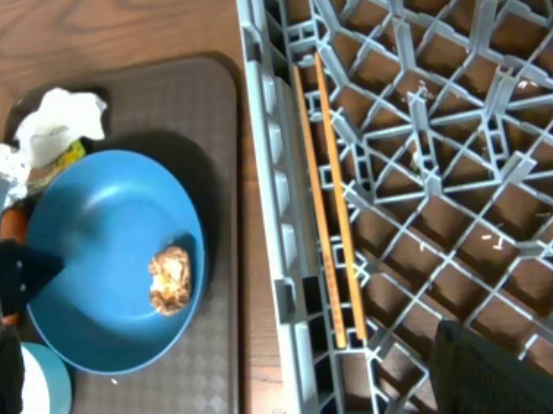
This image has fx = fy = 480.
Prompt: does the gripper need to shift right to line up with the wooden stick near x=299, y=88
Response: yes

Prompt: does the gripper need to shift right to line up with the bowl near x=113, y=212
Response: no

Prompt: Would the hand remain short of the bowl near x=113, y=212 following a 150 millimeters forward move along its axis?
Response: yes

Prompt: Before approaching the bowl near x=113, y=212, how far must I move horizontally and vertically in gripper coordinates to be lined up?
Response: Left by 125 millimeters / down by 156 millimeters.

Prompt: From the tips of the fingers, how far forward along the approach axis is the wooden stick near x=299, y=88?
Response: Roughly 339 millimeters.

